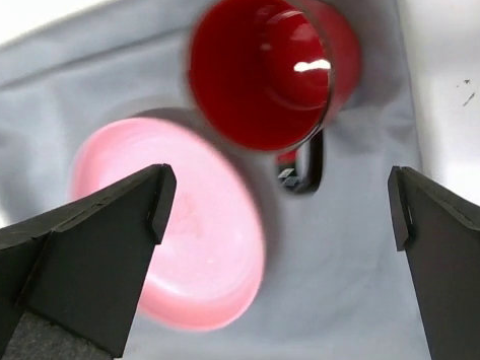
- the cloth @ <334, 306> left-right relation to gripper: right
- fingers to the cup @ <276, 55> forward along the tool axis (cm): 13.9
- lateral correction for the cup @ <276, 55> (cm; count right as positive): -0.9
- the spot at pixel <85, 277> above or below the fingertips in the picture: below
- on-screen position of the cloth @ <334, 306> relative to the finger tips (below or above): below
